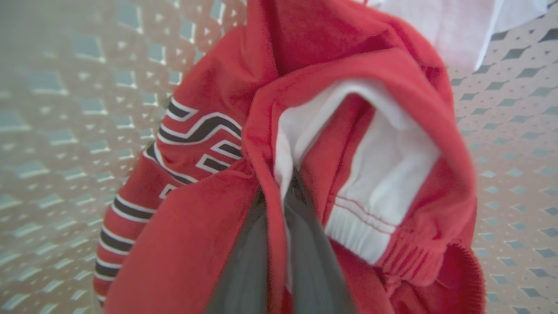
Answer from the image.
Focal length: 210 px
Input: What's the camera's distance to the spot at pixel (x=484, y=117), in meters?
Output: Approximately 0.123 m
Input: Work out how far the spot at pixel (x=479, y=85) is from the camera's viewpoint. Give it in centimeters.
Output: Approximately 11.4 cm
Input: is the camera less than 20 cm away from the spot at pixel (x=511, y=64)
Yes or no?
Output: Yes
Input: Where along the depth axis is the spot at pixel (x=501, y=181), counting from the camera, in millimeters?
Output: Approximately 134 mm
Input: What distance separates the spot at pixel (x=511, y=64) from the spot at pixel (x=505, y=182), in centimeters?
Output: Approximately 7.8 cm
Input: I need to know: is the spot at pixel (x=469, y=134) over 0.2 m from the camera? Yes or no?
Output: No
